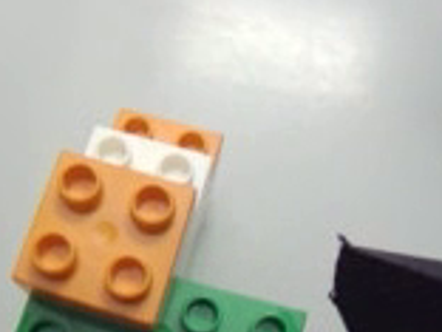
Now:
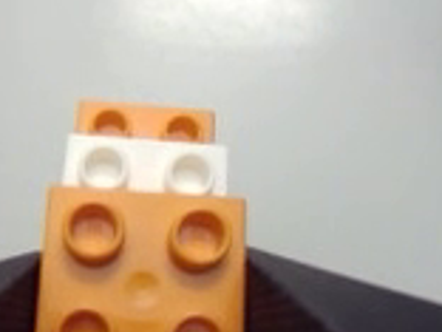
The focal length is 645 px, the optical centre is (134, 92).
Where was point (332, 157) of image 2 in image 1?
[332, 191]
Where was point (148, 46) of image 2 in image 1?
[191, 76]
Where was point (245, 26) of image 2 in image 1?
[274, 71]
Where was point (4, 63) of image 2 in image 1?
[67, 73]
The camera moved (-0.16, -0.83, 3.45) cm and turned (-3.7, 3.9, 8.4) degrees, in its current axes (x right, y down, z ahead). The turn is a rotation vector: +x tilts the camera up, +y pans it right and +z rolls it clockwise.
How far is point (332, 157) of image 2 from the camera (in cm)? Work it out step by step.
In image 1: (332, 191)
Lens distortion: too large to triangulate
Depth by eye ≈ 18.0 cm
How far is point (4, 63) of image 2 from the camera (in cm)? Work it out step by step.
In image 1: (67, 73)
Lens distortion: small
With the camera's turn undone = (67, 73) rotated by (3.7, -3.9, -8.4) degrees = (17, 44)
Parallax in y = 44 − 63 = -19 px
Pixels from centre = 44 − 92 = -48 px
Depth = (focal length × move down − pixels from centre × move ahead) / parallax = (645 × (-0.83) − (-48) × 3.45) / (-19) = (-535.35 − (-165.6)) / (-19) = -369.75 / (-19) = 19.5 cm
